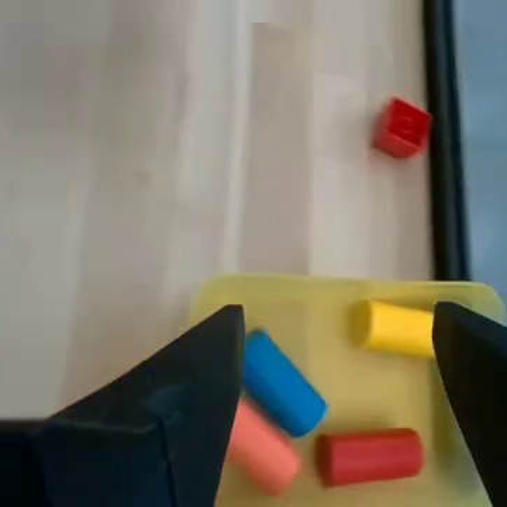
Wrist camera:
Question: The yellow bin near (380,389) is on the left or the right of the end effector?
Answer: right

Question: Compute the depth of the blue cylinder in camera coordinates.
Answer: 25.0 centimeters

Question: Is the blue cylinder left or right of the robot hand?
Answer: left

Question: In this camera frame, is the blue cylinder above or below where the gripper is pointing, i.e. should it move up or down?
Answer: down

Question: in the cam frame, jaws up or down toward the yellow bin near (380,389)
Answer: down

